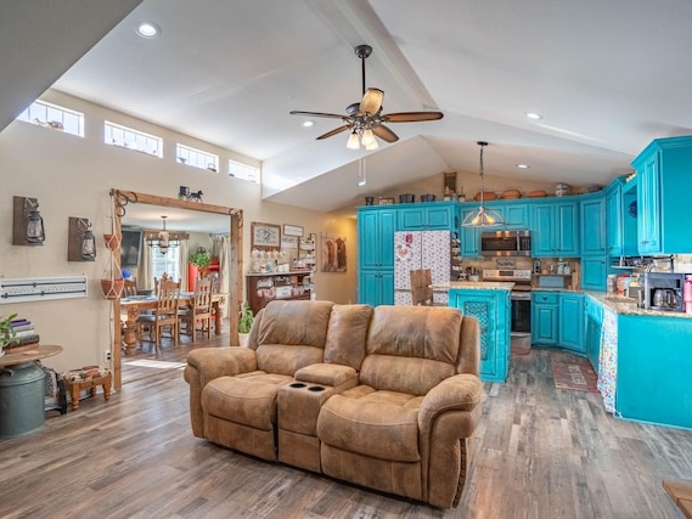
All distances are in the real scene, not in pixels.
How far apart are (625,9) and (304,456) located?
295 centimetres

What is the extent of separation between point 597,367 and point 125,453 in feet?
15.5

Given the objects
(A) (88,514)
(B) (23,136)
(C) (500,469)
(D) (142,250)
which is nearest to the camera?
(A) (88,514)

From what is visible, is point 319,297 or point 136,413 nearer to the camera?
point 136,413

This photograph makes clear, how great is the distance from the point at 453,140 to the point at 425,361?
3984mm

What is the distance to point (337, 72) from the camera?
13.4 feet

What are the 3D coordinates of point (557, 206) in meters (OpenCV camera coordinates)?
(3.43, -0.87, 6.60)

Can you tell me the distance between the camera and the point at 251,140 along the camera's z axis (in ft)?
18.1

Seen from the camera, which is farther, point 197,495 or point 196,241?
point 196,241

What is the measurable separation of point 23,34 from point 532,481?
12.6ft

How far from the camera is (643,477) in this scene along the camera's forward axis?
2545mm

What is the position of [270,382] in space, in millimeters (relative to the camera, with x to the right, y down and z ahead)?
(-557, 903, 2928)

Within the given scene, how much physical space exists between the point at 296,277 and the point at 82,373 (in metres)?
4.10

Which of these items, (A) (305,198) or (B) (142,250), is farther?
(B) (142,250)

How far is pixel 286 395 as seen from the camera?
2.58m

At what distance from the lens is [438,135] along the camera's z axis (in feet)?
17.9

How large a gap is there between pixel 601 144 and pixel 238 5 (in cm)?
370

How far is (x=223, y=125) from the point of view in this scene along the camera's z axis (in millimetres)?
4952

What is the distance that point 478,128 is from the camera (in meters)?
5.01

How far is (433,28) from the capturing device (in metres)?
2.75

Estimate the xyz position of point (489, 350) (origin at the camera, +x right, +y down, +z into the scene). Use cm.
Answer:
(160, 102, 453)

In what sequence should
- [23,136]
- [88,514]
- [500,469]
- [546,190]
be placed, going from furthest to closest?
1. [546,190]
2. [23,136]
3. [500,469]
4. [88,514]

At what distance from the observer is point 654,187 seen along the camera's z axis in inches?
139
